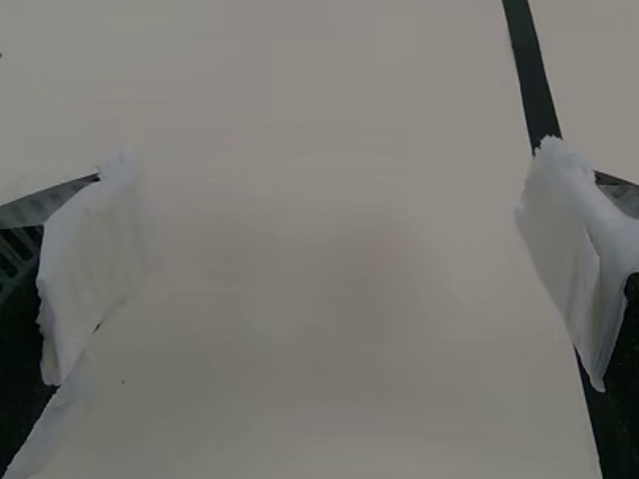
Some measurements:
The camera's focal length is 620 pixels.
Prompt: What's the range from the camera to pixel x=540, y=309?
Response: 295 mm

Prompt: Find the depth of pixel x=11, y=304.
Response: 88 mm

Prompt: Checking: how far is pixel x=394, y=307 from pixel x=500, y=29?
Response: 235 mm

Prompt: Compute the norm of the vector from pixel x=11, y=304 to pixel x=264, y=230.
Response: 245 mm

Prompt: I'd like the distance from the camera to pixel x=337, y=231.
Response: 329 mm

Prompt: What distance is pixel x=127, y=353 from the camera at?
Response: 298 mm

